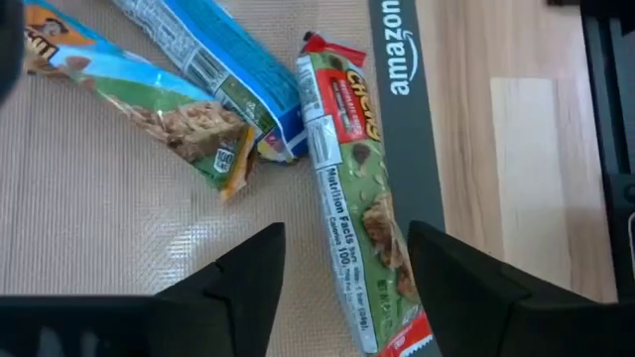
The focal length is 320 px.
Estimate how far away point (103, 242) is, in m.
0.140
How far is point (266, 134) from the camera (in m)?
0.132
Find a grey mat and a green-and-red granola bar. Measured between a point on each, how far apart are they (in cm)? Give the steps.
Grey mat: at (120, 228), depth ≈ 14.1 cm
Green-and-red granola bar: at (349, 188), depth ≈ 12.3 cm
Difference in the image plane ≈ 10.1 cm
Depth difference = 14.1 - 12.3 = 1.8 cm
Total distance = √(difference in the image plane² + depth difference²) = √(10.1² + 1.8²) = 10.3 cm
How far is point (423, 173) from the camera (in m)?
0.152
